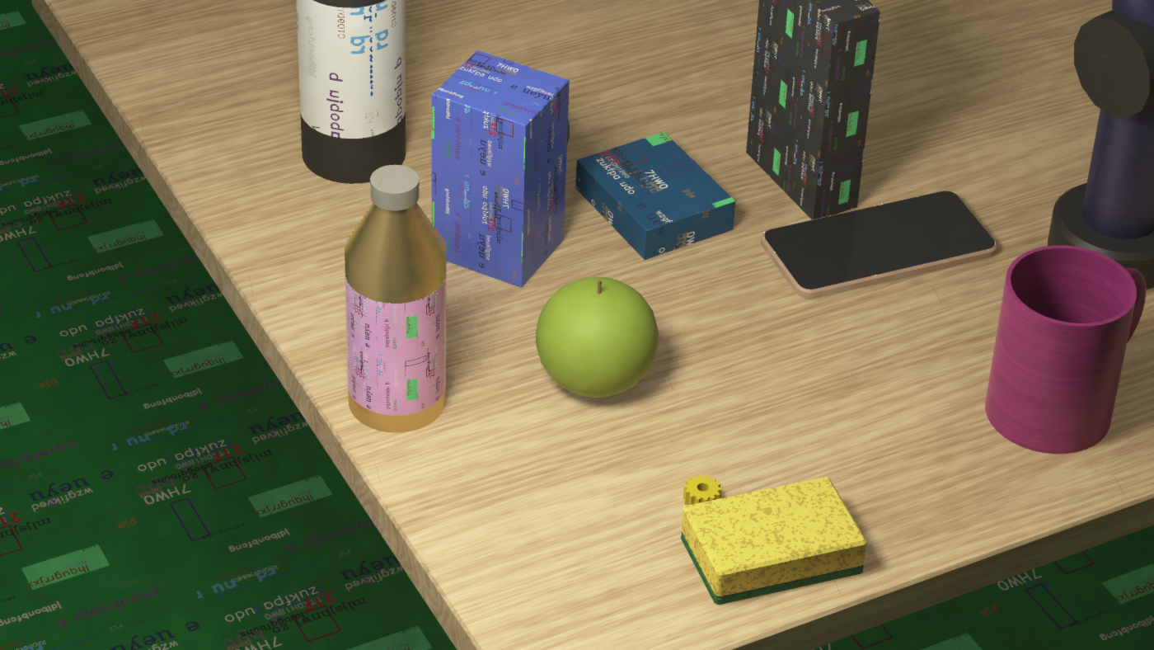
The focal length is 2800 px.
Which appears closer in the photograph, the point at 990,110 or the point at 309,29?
the point at 309,29

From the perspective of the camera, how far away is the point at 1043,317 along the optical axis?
1.758m

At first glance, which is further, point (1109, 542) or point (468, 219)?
point (1109, 542)

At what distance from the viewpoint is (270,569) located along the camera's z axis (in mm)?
2767

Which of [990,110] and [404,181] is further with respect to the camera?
[990,110]

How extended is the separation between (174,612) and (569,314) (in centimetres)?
102.8

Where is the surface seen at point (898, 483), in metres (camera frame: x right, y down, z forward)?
(0.206, 0.101, 1.793)

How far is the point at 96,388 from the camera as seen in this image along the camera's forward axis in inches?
116.85

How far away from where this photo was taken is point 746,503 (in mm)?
1733

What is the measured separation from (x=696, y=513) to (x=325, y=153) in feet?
1.482

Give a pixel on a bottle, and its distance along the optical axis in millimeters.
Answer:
(396, 308), 1750 millimeters

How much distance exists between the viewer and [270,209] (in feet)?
6.547

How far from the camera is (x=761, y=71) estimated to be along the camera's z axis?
79.15 inches

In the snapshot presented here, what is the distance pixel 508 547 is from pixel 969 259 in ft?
1.430

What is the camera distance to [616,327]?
1802 millimetres

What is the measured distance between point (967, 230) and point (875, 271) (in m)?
0.085

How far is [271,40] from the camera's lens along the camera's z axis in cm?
216.3

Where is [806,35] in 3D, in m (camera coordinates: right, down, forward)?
(0.159, -0.200, 1.937)
